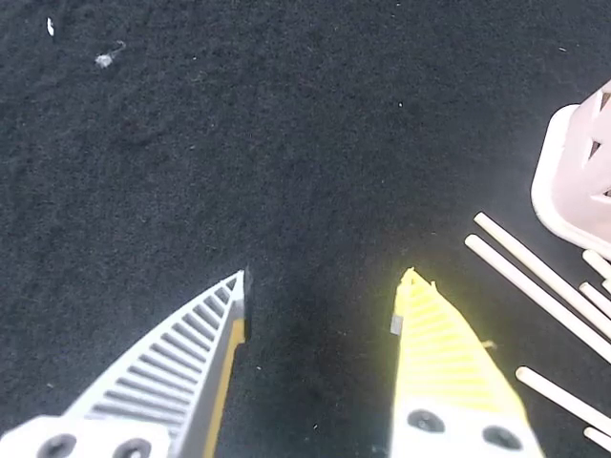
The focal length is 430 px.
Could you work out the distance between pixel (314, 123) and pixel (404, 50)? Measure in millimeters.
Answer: About 66 millimeters, straight-line.
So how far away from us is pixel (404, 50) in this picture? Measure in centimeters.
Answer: I'd say 21.8 centimeters.
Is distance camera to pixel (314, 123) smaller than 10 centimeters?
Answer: no
